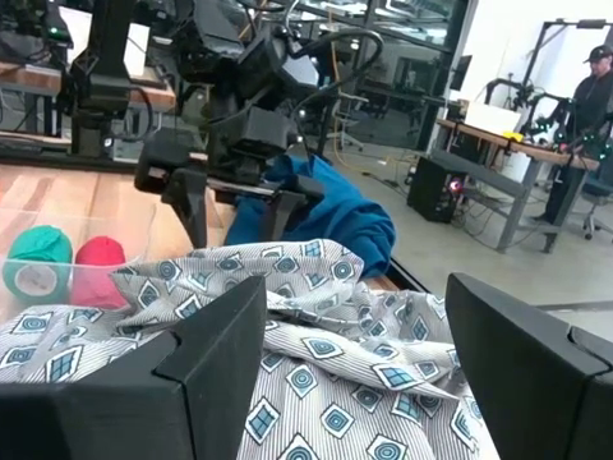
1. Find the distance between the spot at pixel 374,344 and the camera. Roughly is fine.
Maybe 32 cm.
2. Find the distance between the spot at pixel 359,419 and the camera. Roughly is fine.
Maybe 25 cm.
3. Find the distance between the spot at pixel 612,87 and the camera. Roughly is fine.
Maybe 281 cm.
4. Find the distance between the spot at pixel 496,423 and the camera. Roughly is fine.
Maybe 8 cm.
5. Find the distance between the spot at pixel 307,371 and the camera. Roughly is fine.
Maybe 27 cm.
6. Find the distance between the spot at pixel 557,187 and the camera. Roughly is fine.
Maybe 320 cm.
